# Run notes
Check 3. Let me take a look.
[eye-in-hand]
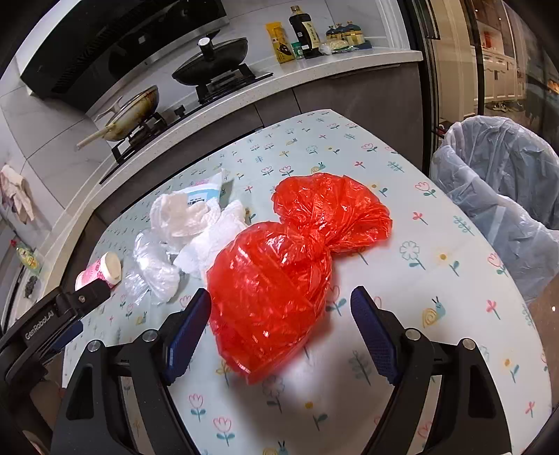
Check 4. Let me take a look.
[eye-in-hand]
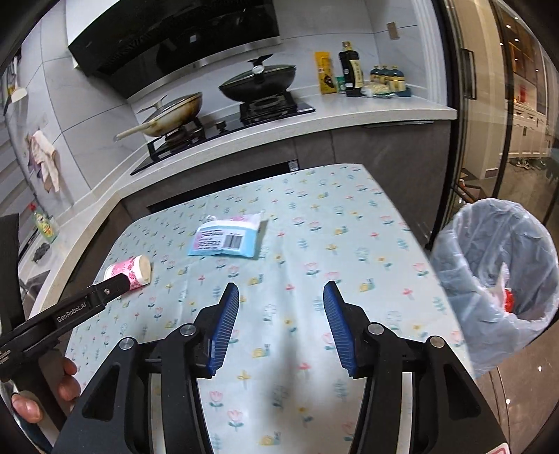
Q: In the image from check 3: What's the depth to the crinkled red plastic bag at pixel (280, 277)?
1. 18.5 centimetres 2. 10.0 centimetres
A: 2.
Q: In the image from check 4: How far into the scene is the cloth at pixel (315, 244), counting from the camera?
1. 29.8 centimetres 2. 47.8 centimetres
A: 1.
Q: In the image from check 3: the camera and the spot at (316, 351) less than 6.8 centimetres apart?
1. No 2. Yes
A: 1.
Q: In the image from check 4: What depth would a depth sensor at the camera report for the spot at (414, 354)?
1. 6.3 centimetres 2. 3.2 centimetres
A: 1.
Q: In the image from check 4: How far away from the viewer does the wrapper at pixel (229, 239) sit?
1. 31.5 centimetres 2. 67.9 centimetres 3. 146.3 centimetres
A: 1.
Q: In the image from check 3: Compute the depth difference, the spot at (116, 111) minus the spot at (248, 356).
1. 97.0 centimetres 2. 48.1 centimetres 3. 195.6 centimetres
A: 2.
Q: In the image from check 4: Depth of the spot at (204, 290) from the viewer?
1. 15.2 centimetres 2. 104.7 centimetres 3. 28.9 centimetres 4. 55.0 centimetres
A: 3.
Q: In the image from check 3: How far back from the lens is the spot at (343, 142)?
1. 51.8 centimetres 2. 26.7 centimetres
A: 2.
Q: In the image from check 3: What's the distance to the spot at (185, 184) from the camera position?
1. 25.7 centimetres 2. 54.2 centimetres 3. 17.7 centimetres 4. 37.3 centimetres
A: 4.
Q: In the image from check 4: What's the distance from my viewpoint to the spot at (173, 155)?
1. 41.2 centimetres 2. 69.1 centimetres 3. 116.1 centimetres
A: 2.
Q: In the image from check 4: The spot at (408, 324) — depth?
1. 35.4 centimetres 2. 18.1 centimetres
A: 2.
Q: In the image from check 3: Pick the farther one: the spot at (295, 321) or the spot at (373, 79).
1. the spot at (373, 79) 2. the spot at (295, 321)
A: 1.
